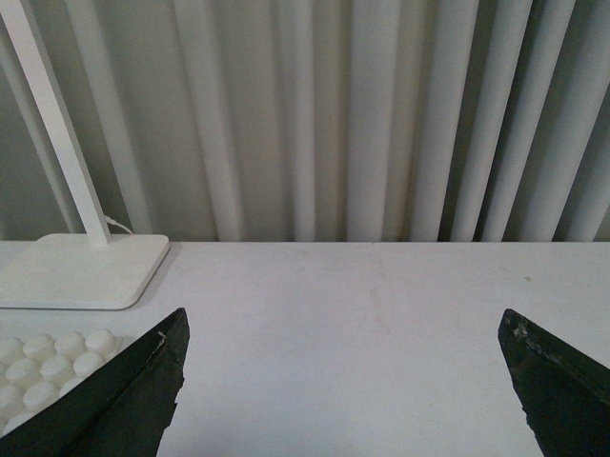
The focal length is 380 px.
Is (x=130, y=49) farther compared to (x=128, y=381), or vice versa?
(x=130, y=49)

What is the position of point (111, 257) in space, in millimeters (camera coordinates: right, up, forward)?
(-276, -35, 540)

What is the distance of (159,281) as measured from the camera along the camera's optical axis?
521 millimetres

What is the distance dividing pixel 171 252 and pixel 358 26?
41.5cm

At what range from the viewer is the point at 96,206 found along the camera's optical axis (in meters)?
0.533

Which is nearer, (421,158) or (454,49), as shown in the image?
(454,49)

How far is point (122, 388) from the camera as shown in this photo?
7.0 cm

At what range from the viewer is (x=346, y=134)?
0.556m

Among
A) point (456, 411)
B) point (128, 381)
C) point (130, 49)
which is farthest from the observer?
point (130, 49)

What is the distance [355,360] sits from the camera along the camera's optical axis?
393 mm

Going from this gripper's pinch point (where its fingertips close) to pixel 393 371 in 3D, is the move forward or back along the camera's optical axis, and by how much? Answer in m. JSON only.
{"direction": "forward", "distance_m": 0.280}

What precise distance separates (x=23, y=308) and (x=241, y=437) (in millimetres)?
343

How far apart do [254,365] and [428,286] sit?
0.826 feet

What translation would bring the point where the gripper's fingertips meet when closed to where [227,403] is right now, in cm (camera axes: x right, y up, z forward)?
(-8.1, -13.6, 25.2)

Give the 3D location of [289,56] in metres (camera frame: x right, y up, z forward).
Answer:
(-0.021, 0.235, 0.502)

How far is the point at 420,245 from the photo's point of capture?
1.955ft

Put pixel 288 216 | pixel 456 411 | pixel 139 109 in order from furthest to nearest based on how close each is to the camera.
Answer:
1. pixel 288 216
2. pixel 139 109
3. pixel 456 411

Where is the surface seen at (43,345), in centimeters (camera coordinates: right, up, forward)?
(-26.1, -11.2, 37.4)

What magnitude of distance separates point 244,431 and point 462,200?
1.477 feet

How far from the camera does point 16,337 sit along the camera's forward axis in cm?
42.5

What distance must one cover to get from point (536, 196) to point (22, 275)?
0.748 meters

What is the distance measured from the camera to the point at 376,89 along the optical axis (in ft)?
1.639

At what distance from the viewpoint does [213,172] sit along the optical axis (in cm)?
58.4

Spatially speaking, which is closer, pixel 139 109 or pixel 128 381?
pixel 128 381

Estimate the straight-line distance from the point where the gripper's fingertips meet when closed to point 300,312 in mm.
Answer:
367

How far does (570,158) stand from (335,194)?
1.097ft

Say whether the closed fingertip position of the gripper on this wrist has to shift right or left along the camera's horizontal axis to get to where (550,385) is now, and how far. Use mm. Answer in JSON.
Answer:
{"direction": "right", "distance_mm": 45}
